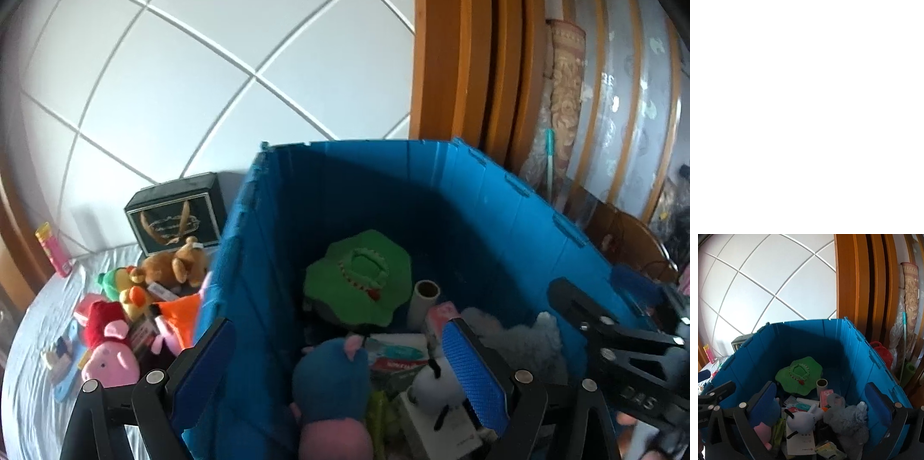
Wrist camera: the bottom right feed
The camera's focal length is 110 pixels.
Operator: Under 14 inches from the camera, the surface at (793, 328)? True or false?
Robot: false
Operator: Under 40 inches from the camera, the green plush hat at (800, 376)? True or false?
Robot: true
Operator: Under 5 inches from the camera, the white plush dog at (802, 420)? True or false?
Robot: false
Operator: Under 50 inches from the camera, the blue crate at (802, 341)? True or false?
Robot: true
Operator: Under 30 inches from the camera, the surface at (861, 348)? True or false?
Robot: true
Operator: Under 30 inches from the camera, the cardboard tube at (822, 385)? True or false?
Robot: true
